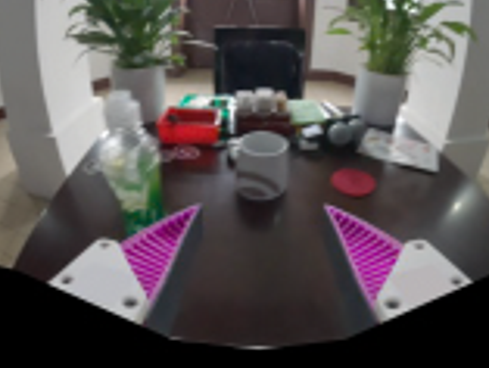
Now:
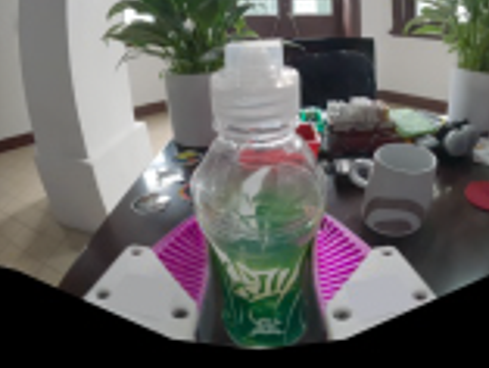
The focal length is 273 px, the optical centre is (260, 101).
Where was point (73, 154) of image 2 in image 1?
[39, 129]
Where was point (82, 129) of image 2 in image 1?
[47, 106]
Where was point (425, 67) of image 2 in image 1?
hidden
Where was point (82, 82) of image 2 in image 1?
[47, 64]
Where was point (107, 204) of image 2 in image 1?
[68, 173]
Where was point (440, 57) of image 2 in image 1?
hidden
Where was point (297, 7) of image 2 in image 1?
out of view
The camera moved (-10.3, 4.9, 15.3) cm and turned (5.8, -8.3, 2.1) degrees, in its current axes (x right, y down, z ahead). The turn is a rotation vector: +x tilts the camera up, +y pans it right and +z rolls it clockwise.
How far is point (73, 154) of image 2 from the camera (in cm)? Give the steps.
In image 1: (39, 129)
Lens distortion: too large to triangulate
Depth: about 103.0 cm
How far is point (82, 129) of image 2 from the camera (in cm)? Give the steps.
In image 1: (47, 106)
Lens distortion: too large to triangulate
Depth: about 99.9 cm
